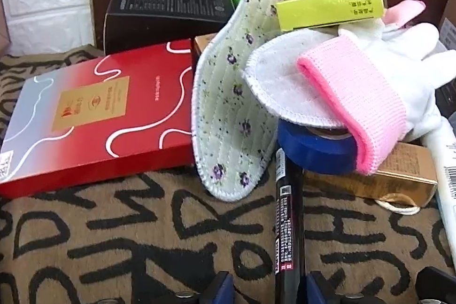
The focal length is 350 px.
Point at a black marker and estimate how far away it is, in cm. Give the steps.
Position in the image: (290, 300)
Opposite edges: (274, 255), (304, 255)
Size in the image = 304 - 274 = 30 px
Physical size ~ 1.4 cm
Distance = focal length * physical size / size in the image = 350 * 1.4 / 30 = 16.3 cm
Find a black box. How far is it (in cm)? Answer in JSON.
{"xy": [155, 6], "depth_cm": 22.5}
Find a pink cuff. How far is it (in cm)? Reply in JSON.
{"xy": [348, 80], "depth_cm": 17.4}
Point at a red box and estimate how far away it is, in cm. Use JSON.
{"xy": [110, 116], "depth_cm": 19.0}
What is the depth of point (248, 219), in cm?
19.0
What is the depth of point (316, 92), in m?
0.170
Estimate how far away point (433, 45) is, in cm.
24.0
